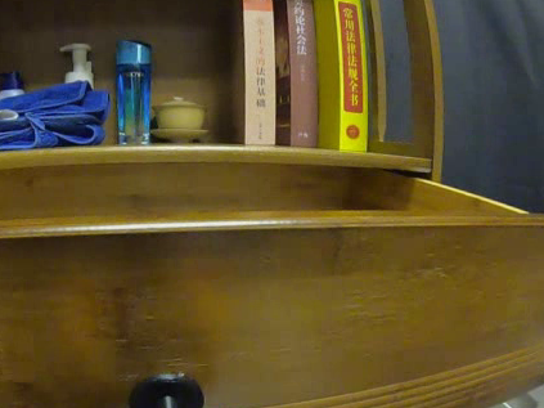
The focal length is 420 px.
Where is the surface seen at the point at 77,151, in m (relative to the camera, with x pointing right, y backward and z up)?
(-0.157, -0.321, 0.055)

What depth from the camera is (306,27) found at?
1.927 feet

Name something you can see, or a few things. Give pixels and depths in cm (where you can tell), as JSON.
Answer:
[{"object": "white pump bottle", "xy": [80, 63], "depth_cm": 62.3}, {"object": "small lidded cup", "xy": [180, 117], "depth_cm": 64.2}, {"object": "blue bottle", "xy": [133, 90], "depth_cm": 64.0}, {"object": "countertop", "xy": [208, 160], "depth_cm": 36.6}, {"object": "folded blue cloth", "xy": [26, 120], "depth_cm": 40.2}, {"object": "dark drawer knob", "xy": [166, 398]}]

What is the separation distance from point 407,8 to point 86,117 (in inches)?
16.05

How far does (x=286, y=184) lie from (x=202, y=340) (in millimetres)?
388

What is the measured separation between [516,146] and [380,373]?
1338mm

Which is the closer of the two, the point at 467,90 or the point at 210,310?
the point at 210,310

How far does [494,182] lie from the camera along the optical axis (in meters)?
1.257

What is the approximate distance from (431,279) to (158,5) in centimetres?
73.0

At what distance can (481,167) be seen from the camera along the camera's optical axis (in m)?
1.249

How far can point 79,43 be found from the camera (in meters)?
0.644

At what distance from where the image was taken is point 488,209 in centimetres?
33.3

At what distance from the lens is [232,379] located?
15.7 cm

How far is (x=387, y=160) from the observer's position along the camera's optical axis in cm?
42.2

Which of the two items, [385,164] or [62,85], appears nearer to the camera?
[385,164]

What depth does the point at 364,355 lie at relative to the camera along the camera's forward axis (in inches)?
6.96

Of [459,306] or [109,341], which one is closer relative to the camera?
[109,341]

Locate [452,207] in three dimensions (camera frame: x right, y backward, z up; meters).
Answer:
(0.176, -0.383, 0.002)
